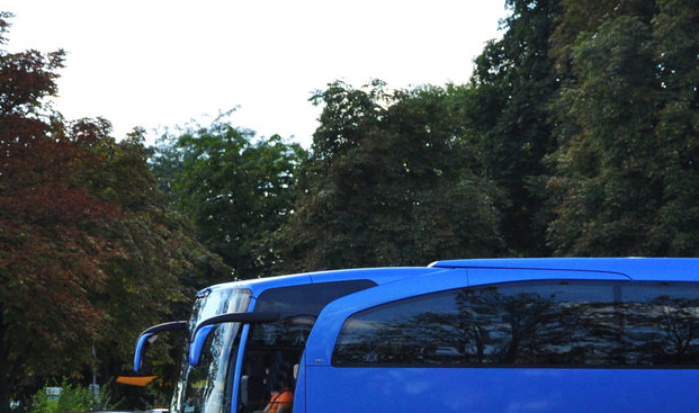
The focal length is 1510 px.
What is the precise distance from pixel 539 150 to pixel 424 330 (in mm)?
39950

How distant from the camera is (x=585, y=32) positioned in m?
48.9

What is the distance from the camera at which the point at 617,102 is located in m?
45.5

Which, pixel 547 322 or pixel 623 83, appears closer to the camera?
pixel 547 322

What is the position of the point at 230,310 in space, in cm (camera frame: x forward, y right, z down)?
(1843, -145, 126)

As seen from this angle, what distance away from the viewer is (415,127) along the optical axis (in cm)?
5425

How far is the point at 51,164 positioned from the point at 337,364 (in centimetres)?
2100

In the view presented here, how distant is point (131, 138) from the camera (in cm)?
4910

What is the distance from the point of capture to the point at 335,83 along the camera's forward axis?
54835mm

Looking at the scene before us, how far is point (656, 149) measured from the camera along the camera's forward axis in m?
44.9

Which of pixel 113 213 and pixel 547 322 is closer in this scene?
pixel 547 322

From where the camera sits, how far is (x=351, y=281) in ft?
59.0

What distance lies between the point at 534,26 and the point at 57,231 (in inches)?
1005

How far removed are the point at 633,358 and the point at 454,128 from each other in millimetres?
36673

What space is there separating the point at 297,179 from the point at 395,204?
501 centimetres

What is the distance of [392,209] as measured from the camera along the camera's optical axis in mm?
52862

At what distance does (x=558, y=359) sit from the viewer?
59.6 ft

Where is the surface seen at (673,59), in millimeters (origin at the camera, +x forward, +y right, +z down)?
(44930, 9727, -4435)

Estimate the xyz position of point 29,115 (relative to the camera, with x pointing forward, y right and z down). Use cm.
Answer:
(3819, -794, -226)

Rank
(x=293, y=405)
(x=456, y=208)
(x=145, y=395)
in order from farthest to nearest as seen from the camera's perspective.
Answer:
1. (x=145, y=395)
2. (x=456, y=208)
3. (x=293, y=405)

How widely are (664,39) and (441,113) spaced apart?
37.3 ft

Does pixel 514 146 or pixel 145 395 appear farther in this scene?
pixel 145 395

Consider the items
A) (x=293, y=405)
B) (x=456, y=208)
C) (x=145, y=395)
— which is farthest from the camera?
(x=145, y=395)
